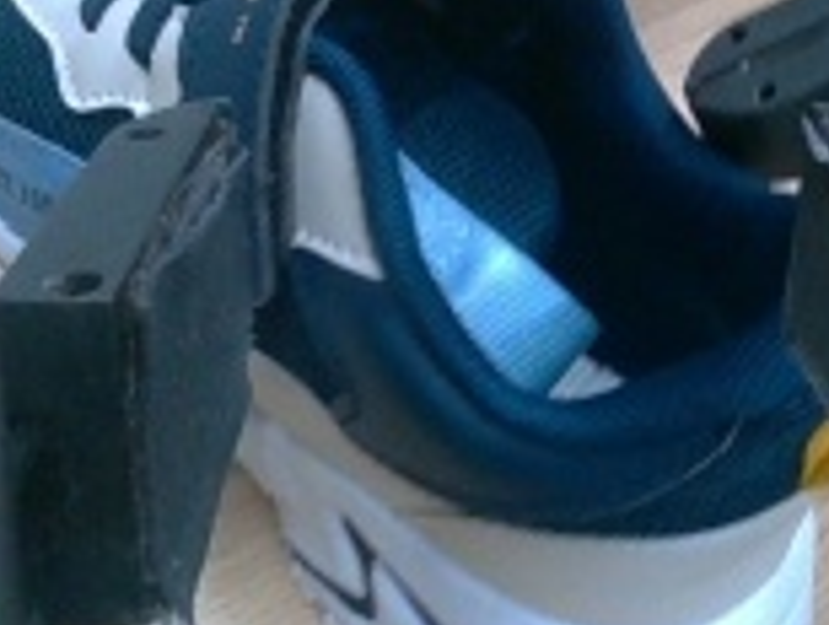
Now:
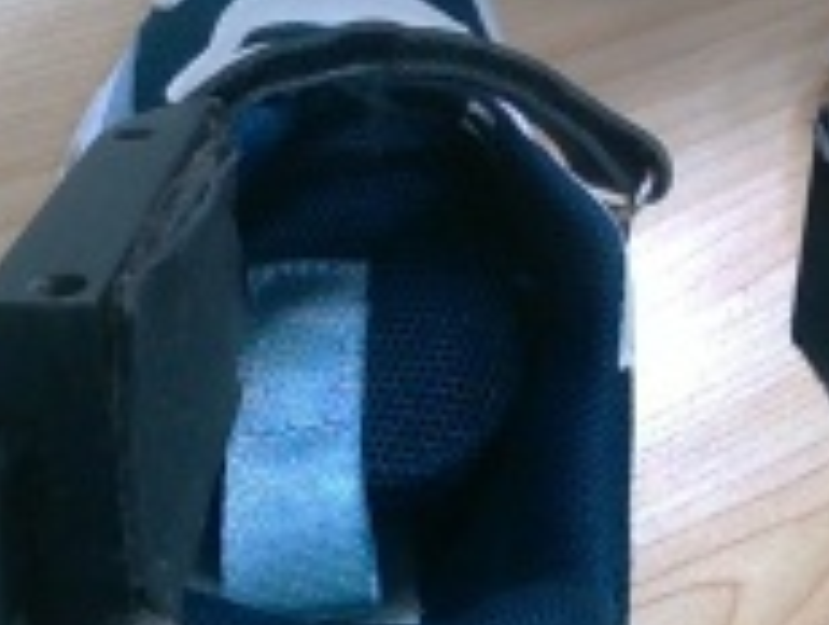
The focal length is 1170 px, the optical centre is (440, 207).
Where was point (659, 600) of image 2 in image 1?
hidden
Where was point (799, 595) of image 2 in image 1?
hidden
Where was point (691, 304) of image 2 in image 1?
hidden
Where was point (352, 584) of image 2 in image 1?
out of view
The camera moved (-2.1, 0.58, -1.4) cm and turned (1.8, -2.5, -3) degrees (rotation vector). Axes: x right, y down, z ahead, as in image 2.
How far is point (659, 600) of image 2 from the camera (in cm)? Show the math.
In image 1: hidden, so can't triangulate
Estimated depth ≈ 22.2 cm
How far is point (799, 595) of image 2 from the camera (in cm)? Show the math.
In image 1: hidden, so can't triangulate
Estimated depth ≈ 23.1 cm
